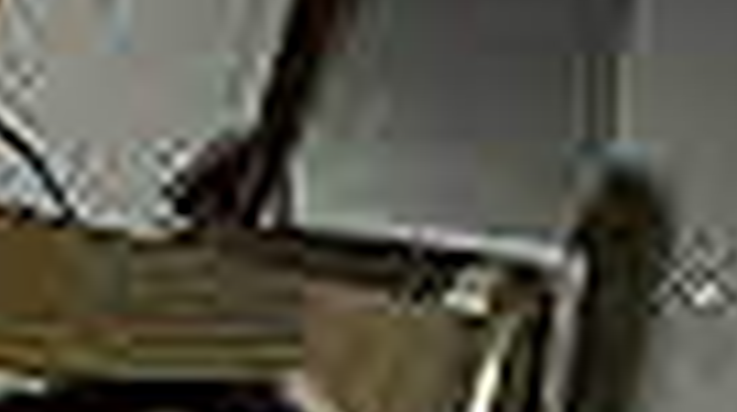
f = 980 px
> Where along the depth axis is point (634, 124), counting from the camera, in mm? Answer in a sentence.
Looking through the camera, point (634, 124) is about 429 mm away.
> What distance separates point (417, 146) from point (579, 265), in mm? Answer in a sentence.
Between point (417, 146) and point (579, 265), the distance is 140 mm.
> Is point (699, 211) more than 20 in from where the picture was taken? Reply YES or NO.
NO
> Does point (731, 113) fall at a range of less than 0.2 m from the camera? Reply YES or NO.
NO
